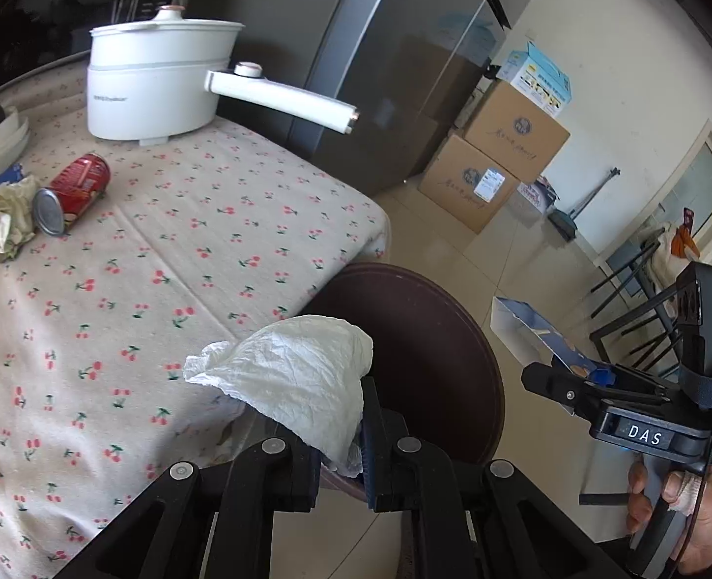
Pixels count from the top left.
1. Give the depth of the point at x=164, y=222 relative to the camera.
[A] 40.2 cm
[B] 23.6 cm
[B] 23.6 cm
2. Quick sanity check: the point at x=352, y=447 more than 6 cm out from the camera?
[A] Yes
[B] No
[A] Yes
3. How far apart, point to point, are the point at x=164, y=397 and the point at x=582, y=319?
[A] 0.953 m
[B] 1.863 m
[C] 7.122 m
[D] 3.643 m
[B] 1.863 m
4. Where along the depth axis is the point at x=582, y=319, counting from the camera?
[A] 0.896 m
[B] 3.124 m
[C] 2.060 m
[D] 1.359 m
[D] 1.359 m
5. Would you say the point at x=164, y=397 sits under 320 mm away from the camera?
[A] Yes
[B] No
[A] Yes
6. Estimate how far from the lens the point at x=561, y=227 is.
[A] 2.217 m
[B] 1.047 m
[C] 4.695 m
[A] 2.217 m
